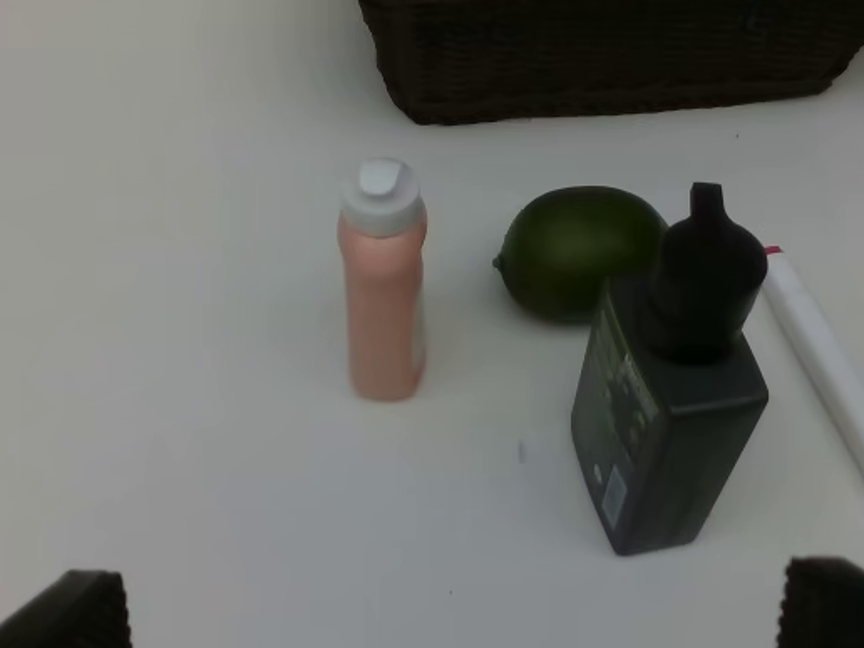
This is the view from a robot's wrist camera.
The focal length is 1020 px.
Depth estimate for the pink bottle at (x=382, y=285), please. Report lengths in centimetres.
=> 37.3 centimetres.
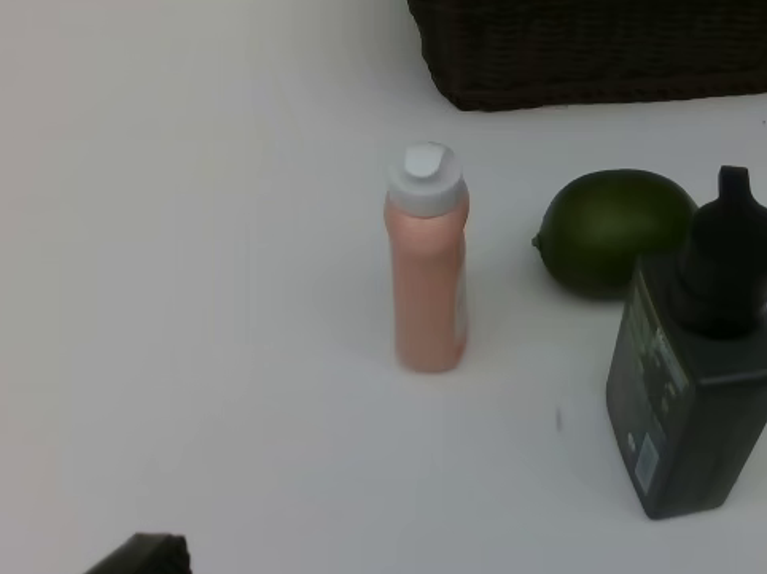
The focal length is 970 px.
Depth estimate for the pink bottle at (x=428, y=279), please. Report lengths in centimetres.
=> 38.1 centimetres.
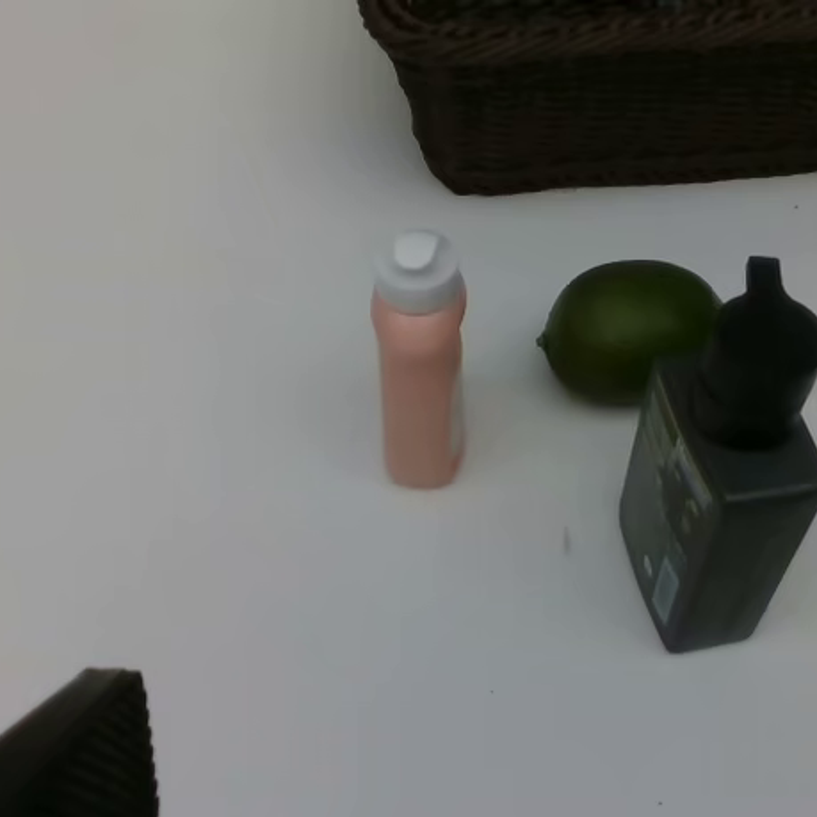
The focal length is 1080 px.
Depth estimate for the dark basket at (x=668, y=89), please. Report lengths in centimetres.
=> 48.8 centimetres.
